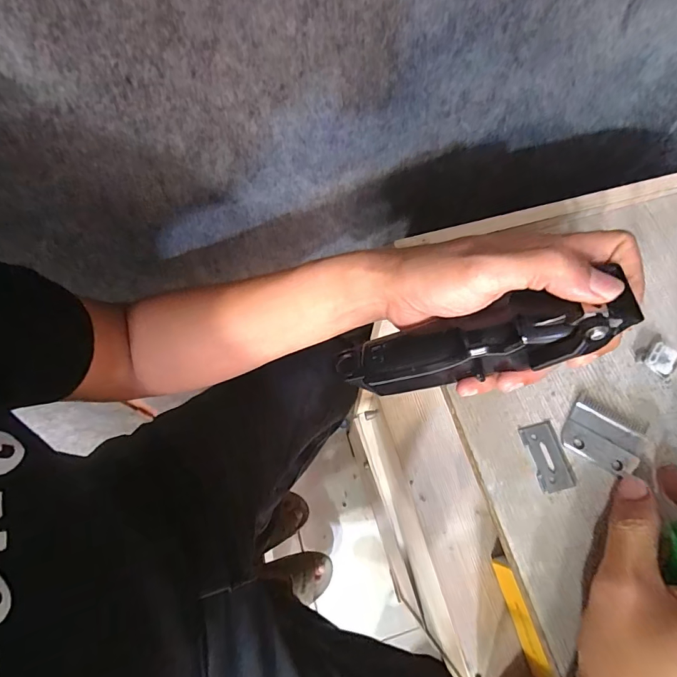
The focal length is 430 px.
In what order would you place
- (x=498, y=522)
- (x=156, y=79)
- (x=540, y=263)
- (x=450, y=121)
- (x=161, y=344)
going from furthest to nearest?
(x=450, y=121)
(x=161, y=344)
(x=156, y=79)
(x=498, y=522)
(x=540, y=263)

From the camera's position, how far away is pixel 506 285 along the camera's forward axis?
218mm

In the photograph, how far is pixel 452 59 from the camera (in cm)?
34.4

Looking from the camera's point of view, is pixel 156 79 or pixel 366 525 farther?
pixel 366 525

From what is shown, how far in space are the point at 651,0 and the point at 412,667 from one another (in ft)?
2.543

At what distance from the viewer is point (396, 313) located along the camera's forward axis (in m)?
0.281

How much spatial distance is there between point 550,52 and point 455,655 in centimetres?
71.1

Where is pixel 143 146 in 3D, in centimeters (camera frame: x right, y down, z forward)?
(-15.1, -14.9, 33.0)

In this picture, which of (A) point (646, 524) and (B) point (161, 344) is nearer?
(A) point (646, 524)

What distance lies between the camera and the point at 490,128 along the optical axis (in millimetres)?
437

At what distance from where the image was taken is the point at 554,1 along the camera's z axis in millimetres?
325

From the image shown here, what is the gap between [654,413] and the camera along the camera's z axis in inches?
10.98

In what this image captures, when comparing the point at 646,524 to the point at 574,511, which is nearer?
the point at 646,524

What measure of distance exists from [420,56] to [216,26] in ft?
0.510

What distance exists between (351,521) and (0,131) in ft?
3.371

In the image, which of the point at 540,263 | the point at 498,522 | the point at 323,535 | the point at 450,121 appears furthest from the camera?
the point at 323,535

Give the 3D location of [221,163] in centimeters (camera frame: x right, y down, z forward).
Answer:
(-10.4, -15.4, 37.5)

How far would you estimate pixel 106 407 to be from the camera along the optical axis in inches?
33.98

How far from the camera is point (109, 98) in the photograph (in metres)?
0.290

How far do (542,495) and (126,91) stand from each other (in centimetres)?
38.0

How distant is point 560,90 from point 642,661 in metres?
0.458

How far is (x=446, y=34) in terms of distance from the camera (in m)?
0.324

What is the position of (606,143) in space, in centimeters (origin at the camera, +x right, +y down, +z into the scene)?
(30.7, -22.3, 48.7)
